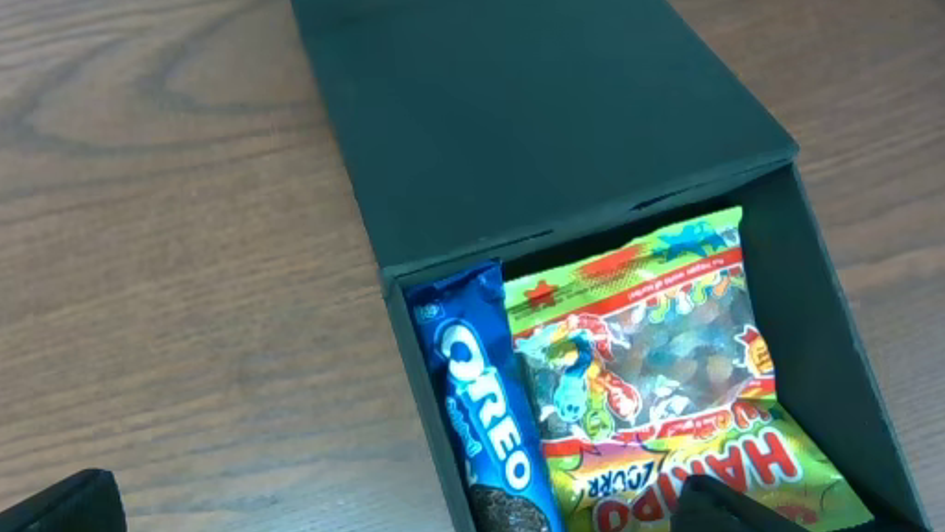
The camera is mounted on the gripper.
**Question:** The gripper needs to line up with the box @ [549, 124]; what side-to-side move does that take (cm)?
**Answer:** 7.8 right

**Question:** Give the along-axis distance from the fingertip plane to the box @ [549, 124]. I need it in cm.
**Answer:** 23.2

